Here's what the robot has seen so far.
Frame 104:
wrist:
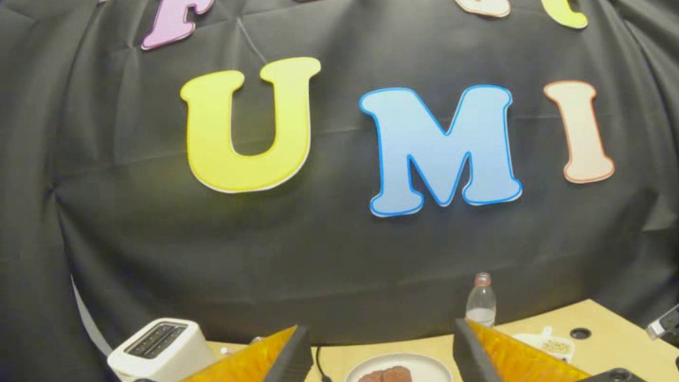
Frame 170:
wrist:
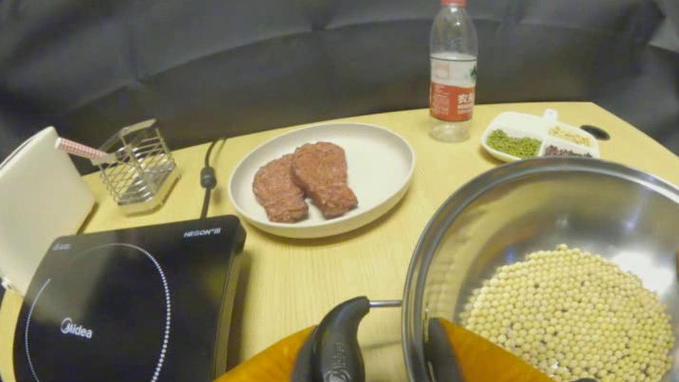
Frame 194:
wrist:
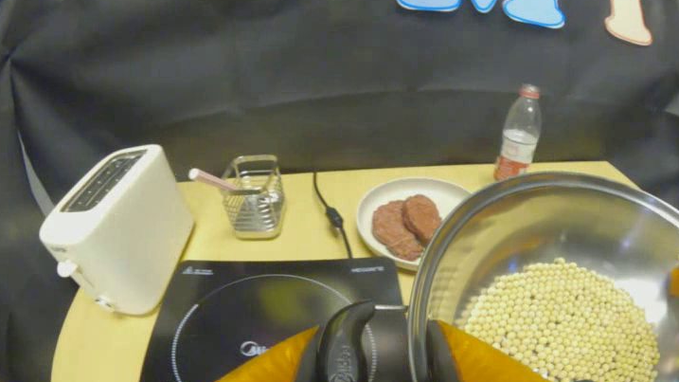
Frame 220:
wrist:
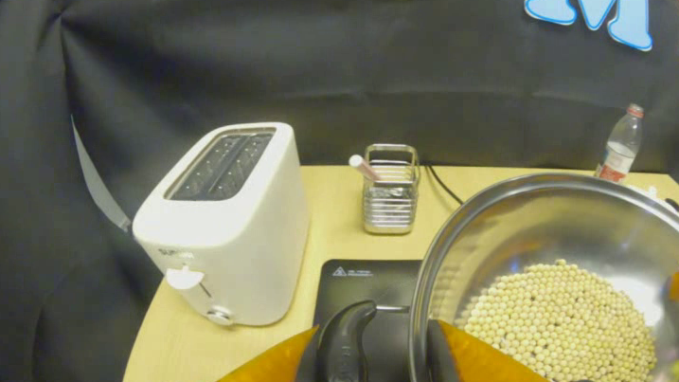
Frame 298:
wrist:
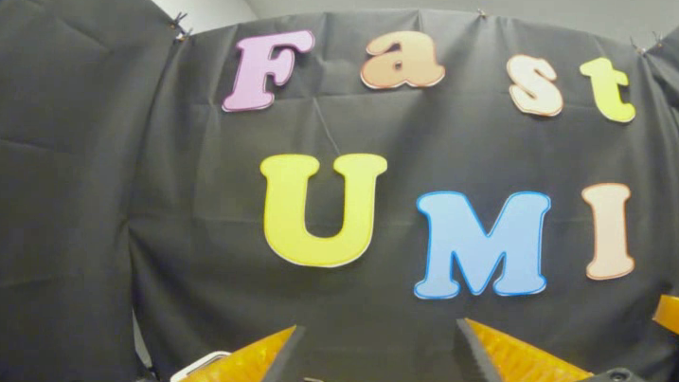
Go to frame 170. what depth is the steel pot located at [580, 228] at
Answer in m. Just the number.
0.196
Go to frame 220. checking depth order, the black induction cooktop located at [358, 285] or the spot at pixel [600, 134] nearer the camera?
black induction cooktop located at [358, 285]
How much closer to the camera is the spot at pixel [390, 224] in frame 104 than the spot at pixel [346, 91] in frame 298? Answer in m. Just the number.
0.256
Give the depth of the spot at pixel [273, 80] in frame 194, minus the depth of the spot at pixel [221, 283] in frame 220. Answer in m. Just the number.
0.249
